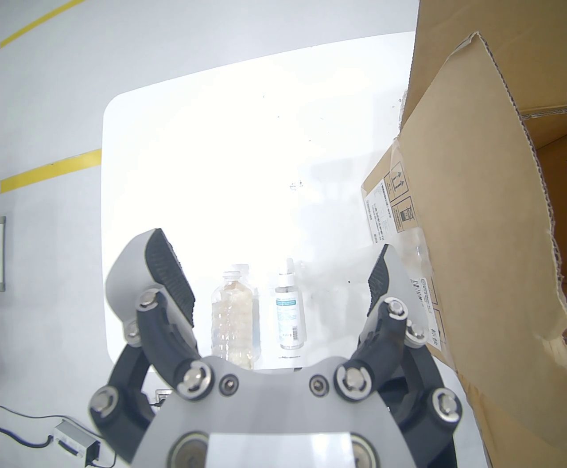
Estimate how far from the lens pixel column 64, row 255 is. (in centimeters) Answer: 112.6cm
How far off is pixel column 199, row 78 from whoever took this picture? (in centimeters) Answer: 42.3cm
In terms of depth, which comes first from the camera: pixel column 67, row 345 or pixel column 338, row 286? Answer: Pixel column 338, row 286
Is the separation between pixel column 228, row 259 and the camera under 90cm? Answer: Yep
Please give distance of pixel column 67, row 345 from pixel column 300, row 287. (in centimeters) Answer: 147.0cm
